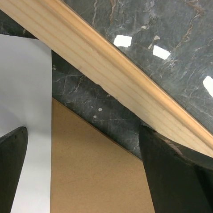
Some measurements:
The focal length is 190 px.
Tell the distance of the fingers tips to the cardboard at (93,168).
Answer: ~4.5 cm
